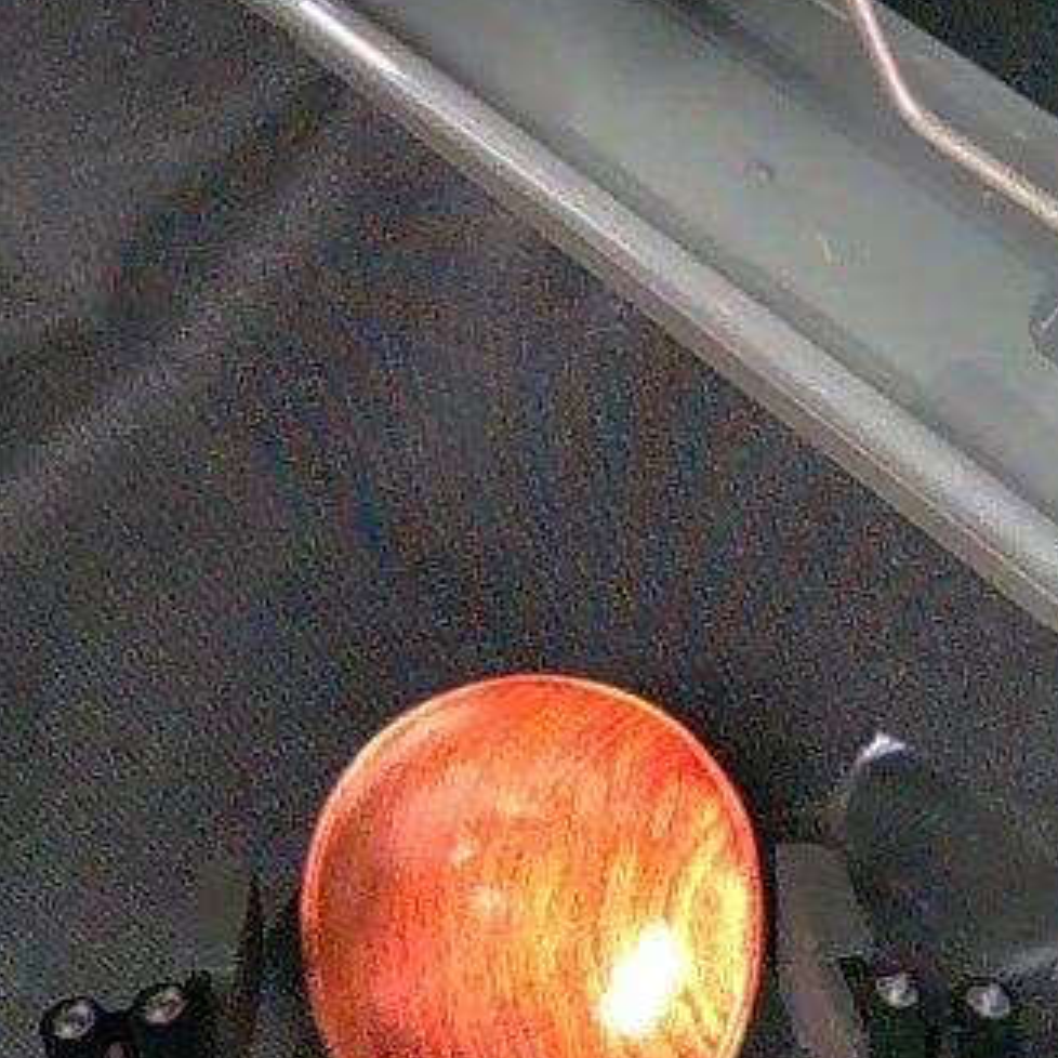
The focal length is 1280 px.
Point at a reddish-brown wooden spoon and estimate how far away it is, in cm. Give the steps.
Pixel: (530, 884)
Endpoints: (303, 924), (760, 912)
Size in the image = √((760 − 303)² + (924 − 912)²) = 457 px
Physical size ≈ 6.0 cm
Distance from the camera = focal length × physical size ÷ size in the image = 1280 × 6.0 ÷ 457 = 16.8 cm
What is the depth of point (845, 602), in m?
0.20
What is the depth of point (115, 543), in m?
0.20
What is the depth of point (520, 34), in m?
0.22
